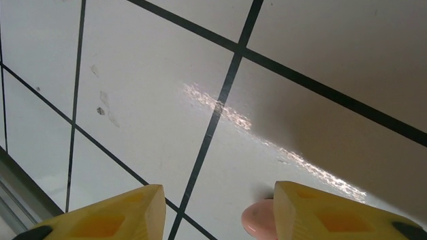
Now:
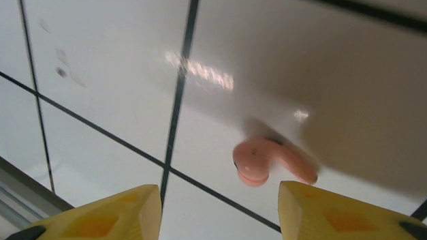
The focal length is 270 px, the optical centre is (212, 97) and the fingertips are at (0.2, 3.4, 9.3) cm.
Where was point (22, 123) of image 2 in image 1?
[53, 146]
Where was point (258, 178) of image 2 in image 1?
out of view
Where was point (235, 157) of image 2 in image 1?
[245, 218]
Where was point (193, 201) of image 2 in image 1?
out of view
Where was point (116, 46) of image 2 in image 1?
[154, 99]
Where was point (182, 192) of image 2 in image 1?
[191, 238]
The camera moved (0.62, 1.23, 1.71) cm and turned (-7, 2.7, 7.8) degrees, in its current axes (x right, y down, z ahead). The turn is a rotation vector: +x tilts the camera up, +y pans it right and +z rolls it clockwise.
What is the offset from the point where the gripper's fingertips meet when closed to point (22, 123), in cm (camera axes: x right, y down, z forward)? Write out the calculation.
In image 1: (53, 146)
Lens distortion: small
Corrected for the turn = (53, 146) rotated by (7, -2.7, -7.8) degrees = (45, 136)
Disparity in x = 45 − 22 = 23 px
Pixels from centre = 45 − 212 = -167 px
Depth = (focal length × move right − pixels from centre × move ahead) ÷ disparity = (270 × 0.62 − (-167) × 1.71) ÷ 23 = (167.4 − (-285.57)) ÷ 23 = 452.97 ÷ 23 = 19.7 cm
Right of the camera ≈ -14.1 cm
Down from the camera ≈ 1.9 cm
Offset = (right, down, depth) − fingertips = (-14.1, 1.9, 19.7) − (0.2, 3.4, 9.3) = (-14.3, -1.5, 10.4) cm
If I closed now, would that point be between the fingertips? no
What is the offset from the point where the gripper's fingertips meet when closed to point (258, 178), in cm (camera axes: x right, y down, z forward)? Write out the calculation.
In image 1: out of view, so can't triangulate
Depth by eye ≈ 10.6 cm
Right of the camera = (x − centre x) × depth ÷ focal length = (258 − 212) × 10.6 ÷ 270 = 1.8 cm
Down from the camera = (y − centre y) × depth ÷ focal length = (178 − 97) × 10.6 ÷ 270 = 3.2 cm
Offset = (right, down, depth) − fingertips = (1.8, 3.2, 10.6) − (0.2, 3.4, 9.3) = (1.6, -0.2, 1.3) cm
If I closed now, would that point be between the fingertips? maybe
